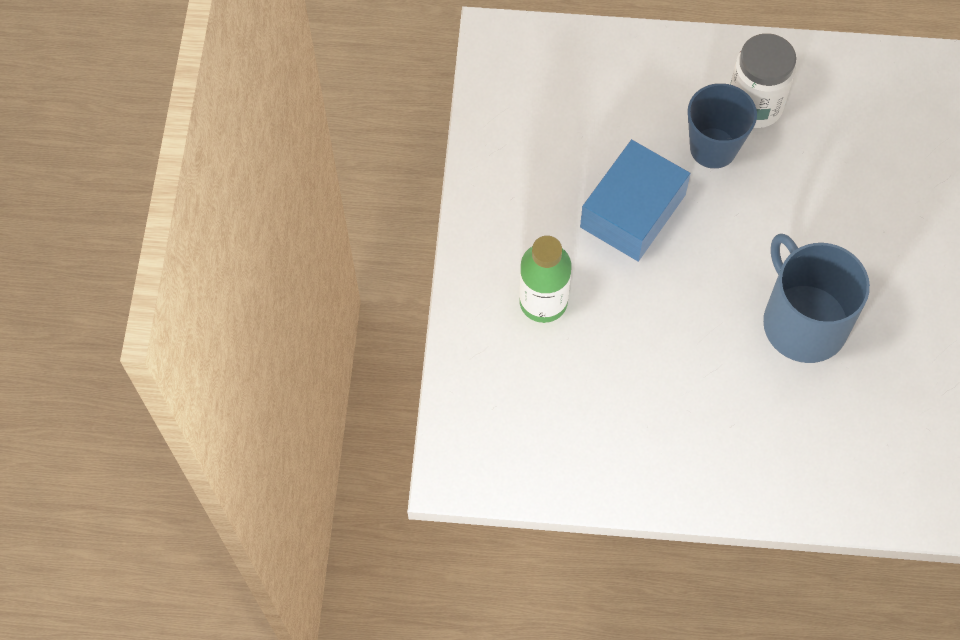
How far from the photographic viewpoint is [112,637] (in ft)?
8.070

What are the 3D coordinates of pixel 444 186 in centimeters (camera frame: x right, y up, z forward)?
(-3.9, 14.8, 175.9)

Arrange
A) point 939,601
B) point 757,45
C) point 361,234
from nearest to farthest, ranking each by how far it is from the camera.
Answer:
point 757,45 → point 939,601 → point 361,234

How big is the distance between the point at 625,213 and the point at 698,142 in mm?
118

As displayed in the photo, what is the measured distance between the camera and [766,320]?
5.484ft

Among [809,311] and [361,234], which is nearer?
[809,311]

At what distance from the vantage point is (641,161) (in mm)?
1711

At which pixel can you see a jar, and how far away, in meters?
(766, 75), 1.694 meters

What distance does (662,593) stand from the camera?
2.481 meters

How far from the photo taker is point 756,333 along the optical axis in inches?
66.34

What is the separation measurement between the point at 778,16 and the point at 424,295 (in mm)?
853

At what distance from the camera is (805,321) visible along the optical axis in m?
1.584

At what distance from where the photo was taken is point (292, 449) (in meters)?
2.058

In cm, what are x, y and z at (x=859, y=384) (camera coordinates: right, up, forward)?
(39.8, -6.8, 166.1)

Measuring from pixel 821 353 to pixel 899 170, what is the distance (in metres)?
0.257

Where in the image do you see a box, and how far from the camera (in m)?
(634, 200), 1.692 m

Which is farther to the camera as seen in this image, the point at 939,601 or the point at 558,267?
the point at 939,601

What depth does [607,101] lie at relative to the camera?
1.802 m

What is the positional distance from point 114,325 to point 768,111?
1.336 m
